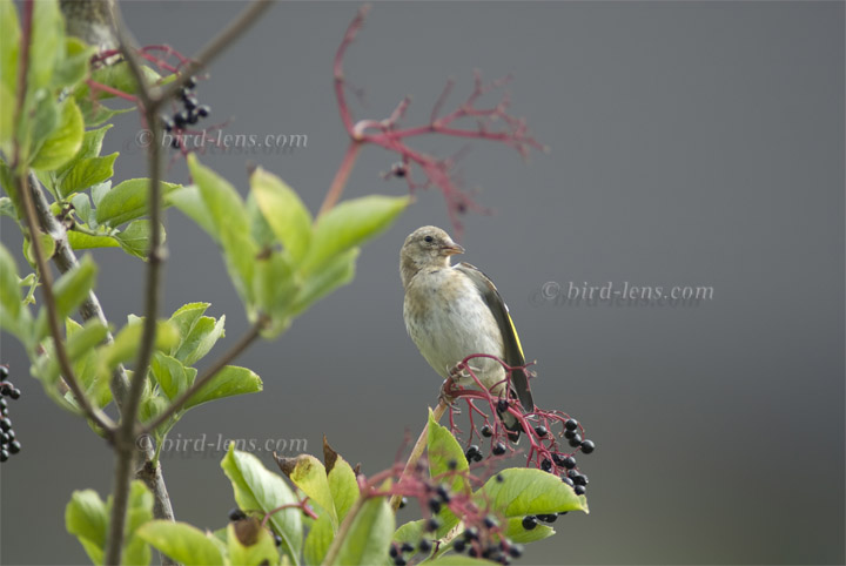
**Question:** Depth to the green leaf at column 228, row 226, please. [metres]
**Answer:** About 0.648 m from the camera.

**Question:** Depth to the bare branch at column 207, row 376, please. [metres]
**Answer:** About 0.636 m from the camera.

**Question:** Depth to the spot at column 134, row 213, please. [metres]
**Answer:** About 0.861 m from the camera.

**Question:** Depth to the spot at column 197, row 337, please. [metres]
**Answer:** About 0.862 m from the camera.

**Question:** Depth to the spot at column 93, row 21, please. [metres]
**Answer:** About 0.827 m from the camera.

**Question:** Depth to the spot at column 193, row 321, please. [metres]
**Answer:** About 0.861 m from the camera.

